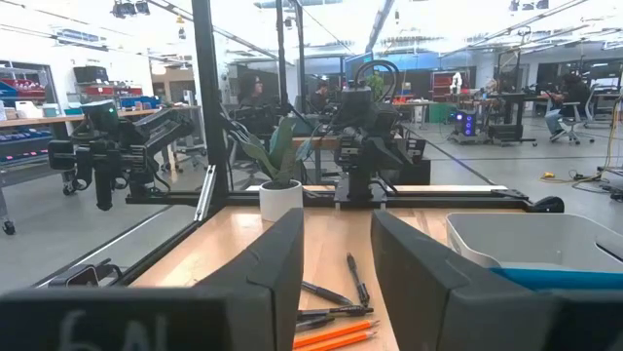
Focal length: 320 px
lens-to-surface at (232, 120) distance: 78.5 cm.
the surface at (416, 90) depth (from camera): 522.2 cm.
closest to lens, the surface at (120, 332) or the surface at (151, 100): The surface at (120, 332).
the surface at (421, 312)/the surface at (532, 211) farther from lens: The surface at (532, 211).
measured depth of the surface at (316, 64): 488.6 cm.
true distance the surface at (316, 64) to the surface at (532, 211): 460.1 cm.
